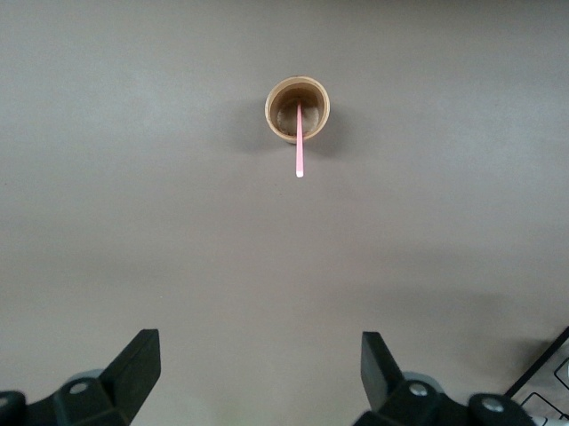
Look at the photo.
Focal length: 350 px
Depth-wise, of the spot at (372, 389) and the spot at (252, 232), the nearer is the spot at (372, 389).
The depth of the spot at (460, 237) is 583 mm.
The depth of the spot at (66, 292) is 622 mm.
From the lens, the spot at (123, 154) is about 578 mm away.
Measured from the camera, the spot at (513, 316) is 603 mm away.
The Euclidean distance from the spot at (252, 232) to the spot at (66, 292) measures 361 mm.
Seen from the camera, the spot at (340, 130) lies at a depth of 561 mm.
